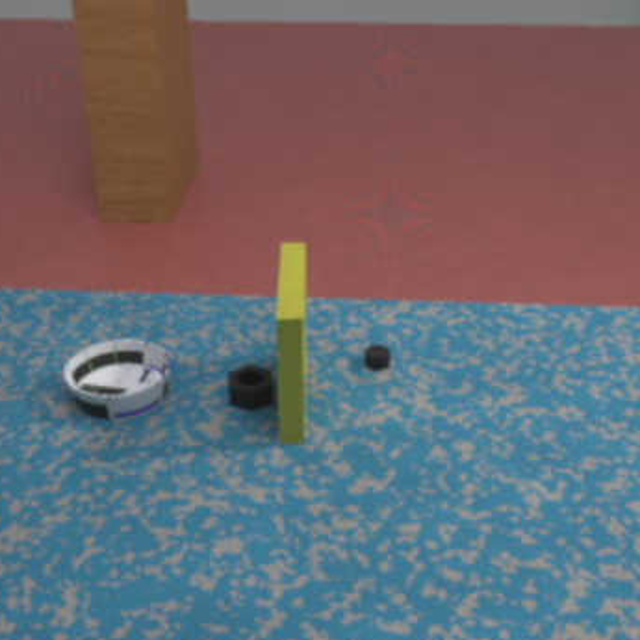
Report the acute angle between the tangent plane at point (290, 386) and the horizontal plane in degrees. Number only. 90
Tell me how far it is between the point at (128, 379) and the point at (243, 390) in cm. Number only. 11.5
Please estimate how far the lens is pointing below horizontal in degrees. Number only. 30
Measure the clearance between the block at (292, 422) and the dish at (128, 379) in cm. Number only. 9.7
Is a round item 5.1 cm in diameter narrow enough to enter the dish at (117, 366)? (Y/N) Y.
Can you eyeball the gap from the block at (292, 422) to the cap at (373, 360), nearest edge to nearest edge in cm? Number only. 5.4
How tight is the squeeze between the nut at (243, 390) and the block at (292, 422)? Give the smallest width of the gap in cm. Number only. 0.7
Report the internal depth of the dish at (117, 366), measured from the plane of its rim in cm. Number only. 2.3
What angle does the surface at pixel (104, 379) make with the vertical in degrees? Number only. 89
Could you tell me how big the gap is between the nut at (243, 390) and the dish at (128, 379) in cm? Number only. 5.1
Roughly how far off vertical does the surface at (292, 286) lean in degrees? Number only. 90
